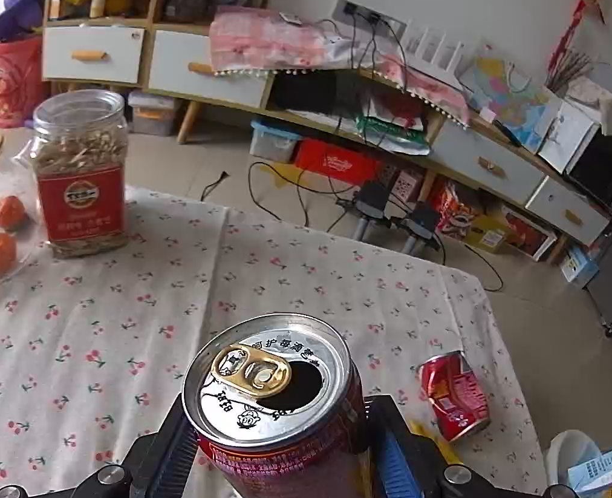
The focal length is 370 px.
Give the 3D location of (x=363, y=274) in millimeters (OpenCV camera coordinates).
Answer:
(70, 30, 445)

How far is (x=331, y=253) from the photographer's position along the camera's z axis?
1.485 feet

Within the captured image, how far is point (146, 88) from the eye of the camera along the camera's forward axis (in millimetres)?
1016

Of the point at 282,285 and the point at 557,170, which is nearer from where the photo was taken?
the point at 282,285

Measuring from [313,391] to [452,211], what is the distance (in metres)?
1.298

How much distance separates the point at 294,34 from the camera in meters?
0.997

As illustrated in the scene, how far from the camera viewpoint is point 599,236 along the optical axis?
1.399 meters

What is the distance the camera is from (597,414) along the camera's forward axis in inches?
36.10

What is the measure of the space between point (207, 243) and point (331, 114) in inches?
35.81

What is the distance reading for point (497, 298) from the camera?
1.148 m

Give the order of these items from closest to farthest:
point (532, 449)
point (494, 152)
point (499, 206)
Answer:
point (532, 449), point (494, 152), point (499, 206)

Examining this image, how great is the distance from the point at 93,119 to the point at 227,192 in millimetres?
795

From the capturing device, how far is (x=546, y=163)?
126.1cm

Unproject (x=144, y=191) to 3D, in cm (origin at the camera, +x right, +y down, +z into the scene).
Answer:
(-19.6, -7.6, 42.3)

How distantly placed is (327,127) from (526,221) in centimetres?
94.6

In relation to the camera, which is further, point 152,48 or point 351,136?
point 351,136

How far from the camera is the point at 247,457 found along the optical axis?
0.074 meters
